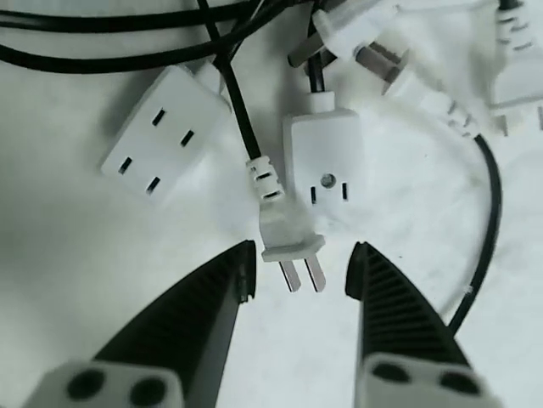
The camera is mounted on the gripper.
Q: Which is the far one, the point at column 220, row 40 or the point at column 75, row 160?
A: point at column 75, row 160
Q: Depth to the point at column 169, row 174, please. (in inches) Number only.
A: 5.5
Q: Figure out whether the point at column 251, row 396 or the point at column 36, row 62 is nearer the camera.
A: point at column 36, row 62
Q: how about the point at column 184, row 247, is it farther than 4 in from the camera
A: Yes
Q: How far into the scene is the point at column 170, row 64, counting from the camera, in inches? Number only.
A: 5.3
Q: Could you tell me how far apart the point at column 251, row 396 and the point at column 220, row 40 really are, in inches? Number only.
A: 6.8
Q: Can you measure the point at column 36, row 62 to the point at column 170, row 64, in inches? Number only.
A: 1.8
